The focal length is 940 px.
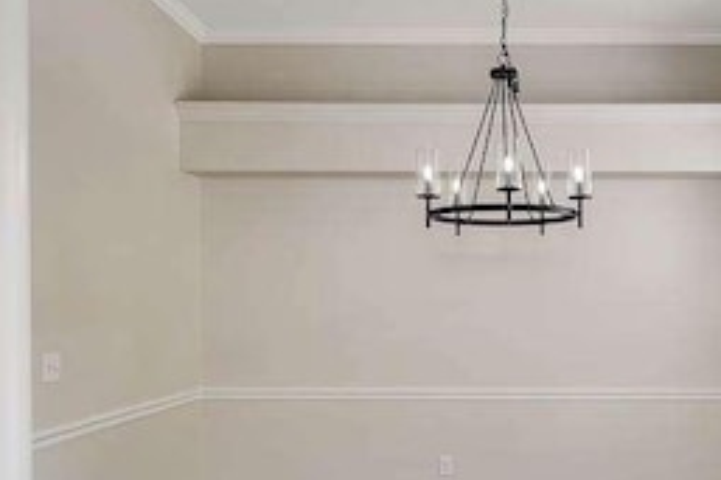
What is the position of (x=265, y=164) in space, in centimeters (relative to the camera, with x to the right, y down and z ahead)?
(-49, -39, 529)

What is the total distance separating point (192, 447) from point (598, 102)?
2992mm

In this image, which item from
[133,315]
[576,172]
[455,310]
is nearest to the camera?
[576,172]

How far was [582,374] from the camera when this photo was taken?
525 cm

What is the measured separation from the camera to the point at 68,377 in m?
3.91

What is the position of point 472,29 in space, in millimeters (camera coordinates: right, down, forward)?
(646, -1156, 5330)

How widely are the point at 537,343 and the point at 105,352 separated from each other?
2.36 m

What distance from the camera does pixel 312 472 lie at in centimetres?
544

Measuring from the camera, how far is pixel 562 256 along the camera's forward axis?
529cm

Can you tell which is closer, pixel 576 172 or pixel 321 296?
pixel 576 172

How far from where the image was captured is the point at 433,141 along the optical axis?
520 centimetres

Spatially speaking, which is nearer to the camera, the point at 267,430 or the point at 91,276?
the point at 91,276

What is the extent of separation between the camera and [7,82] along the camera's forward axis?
1706 millimetres

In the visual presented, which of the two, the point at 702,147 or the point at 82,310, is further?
the point at 702,147

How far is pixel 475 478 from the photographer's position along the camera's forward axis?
532 centimetres

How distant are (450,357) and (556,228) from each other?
971mm

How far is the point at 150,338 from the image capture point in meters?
4.80

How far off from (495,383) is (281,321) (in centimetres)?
128

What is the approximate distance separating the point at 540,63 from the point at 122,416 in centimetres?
292

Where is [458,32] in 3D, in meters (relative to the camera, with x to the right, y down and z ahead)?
(0.57, -1.14, 5.36)

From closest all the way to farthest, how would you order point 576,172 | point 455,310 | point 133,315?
1. point 576,172
2. point 133,315
3. point 455,310

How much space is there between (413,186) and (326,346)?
1050 millimetres

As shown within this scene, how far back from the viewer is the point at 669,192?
17.1ft
